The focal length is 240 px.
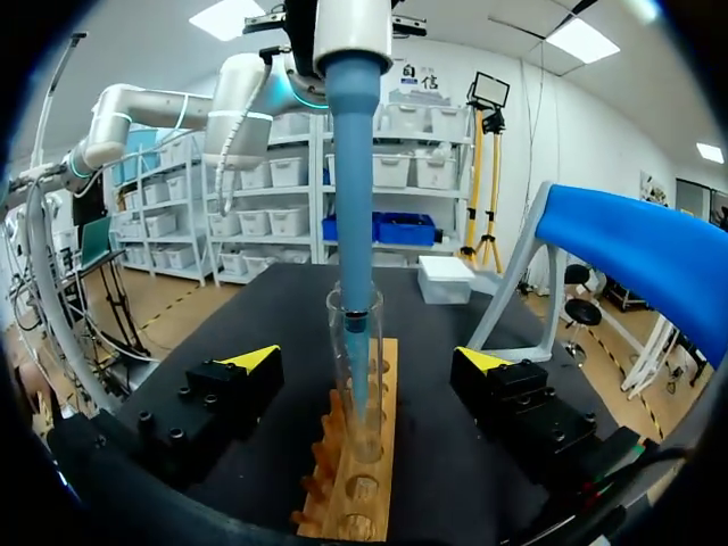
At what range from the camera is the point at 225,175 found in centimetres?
180.2

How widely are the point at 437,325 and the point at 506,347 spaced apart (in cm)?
13.5

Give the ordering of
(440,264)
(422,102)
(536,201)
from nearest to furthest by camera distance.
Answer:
(536,201) < (440,264) < (422,102)

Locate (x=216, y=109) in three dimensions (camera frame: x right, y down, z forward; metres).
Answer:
(-0.197, -0.202, 0.214)

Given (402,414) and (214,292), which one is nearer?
(402,414)

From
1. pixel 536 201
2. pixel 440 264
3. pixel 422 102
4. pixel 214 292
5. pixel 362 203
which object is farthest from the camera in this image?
pixel 214 292

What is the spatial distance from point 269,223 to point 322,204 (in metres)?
0.58

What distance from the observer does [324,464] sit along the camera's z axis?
14.5cm

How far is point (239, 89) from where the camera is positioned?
20.5 cm

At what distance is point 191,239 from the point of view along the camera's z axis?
6.567 ft

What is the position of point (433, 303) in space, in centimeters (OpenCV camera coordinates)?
(13.8, 7.9, 49.4)

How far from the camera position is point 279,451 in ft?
0.61

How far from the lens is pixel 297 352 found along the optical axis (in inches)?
13.67

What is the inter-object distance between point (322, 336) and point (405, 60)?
2.57m

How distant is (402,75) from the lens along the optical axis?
5.845 feet

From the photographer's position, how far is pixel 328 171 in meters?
1.77

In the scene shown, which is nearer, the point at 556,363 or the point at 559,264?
the point at 559,264

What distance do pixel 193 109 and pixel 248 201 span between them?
2174 mm

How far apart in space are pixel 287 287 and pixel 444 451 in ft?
1.60

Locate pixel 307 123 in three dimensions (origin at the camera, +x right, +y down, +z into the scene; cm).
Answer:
(-54.1, -125.8, 180.2)

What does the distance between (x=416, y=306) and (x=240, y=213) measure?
1954 mm

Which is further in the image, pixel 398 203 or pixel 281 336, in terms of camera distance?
pixel 398 203

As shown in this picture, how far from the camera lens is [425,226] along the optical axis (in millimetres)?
1686
